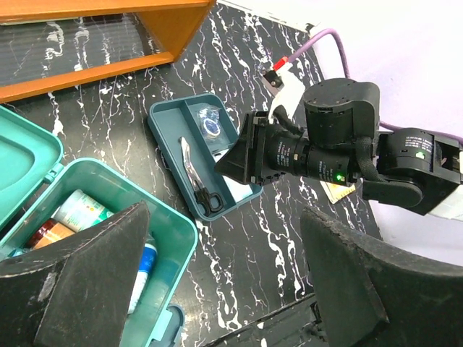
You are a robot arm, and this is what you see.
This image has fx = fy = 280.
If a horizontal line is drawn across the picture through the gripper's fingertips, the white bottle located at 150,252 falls below it.
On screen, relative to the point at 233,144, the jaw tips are lower.
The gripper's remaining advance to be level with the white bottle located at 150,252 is 0.077 meters.
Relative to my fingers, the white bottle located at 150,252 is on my left.
